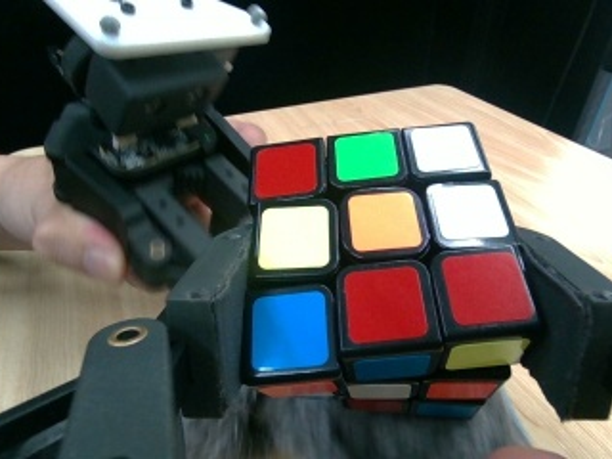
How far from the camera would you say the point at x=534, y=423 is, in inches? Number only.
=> 8
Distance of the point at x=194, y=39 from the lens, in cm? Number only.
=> 15
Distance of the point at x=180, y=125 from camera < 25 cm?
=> Yes
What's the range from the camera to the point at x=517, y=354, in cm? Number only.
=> 8
